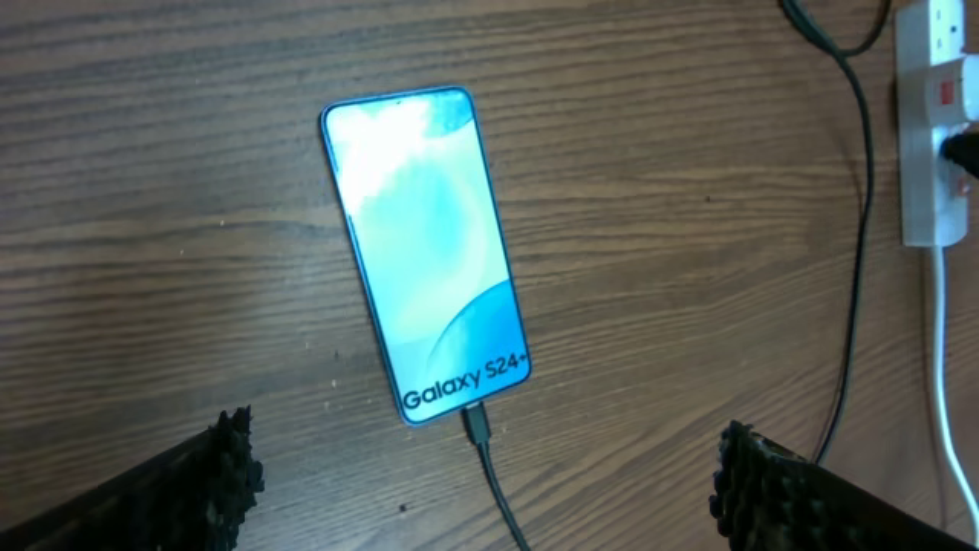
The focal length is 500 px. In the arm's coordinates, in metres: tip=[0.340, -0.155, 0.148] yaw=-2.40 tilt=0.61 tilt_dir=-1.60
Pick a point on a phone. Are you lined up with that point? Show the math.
Phone: pixel (403, 140)
Where the gripper would land if lowered straight down: (344, 335)
Offset right in the picture ~ 0.026 m
Offset up in the picture ~ 0.093 m
Picture right, in the arm's axes = (cos(yaw), sin(yaw)) = (cos(-2.40), sin(-2.40)) = (-0.737, -0.675)
Picture up, in the arm's axes = (-sin(yaw), cos(yaw)) = (0.675, -0.737)
Move = offset right * picture right + offset up * picture up = 0.026 * (-0.737, -0.675) + 0.093 * (0.675, -0.737) = (0.044, -0.086) m
Goal = tip + move = (0.340, -0.155) + (0.044, -0.086) = (0.384, -0.241) m
Length of the move = sqrt(0.044**2 + (-0.086)**2) = 0.097 m
Lined up (within 0.02 m)? 0.097 >= 0.02, so no
